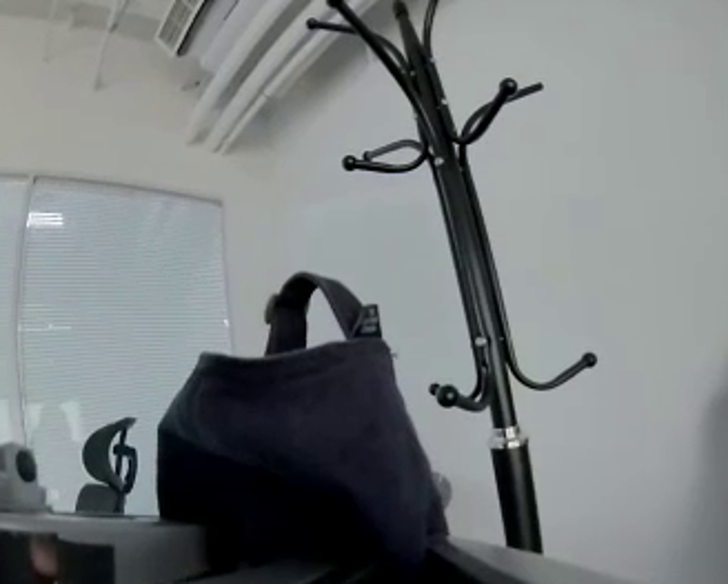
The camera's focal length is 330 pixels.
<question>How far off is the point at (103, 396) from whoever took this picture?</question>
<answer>Approximately 54.4 in</answer>
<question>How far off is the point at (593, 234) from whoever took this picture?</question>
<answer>Approximately 32.5 in</answer>
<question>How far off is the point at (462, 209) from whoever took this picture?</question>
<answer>Approximately 16.7 in</answer>
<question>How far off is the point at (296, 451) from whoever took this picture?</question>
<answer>Approximately 3.8 in</answer>
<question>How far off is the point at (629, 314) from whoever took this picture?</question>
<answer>Approximately 28.8 in</answer>
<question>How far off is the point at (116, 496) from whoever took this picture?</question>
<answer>Approximately 22.1 in</answer>
